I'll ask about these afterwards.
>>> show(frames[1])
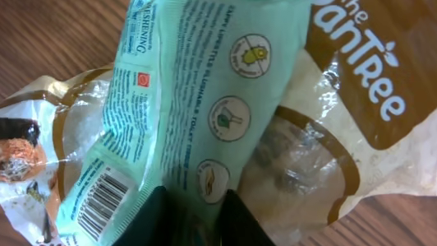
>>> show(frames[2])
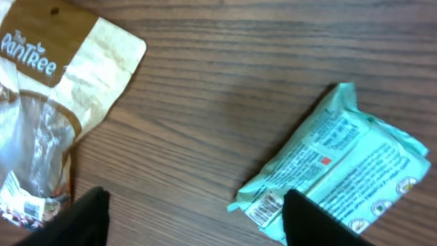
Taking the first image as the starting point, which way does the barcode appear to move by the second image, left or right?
right

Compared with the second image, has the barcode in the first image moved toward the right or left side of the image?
left

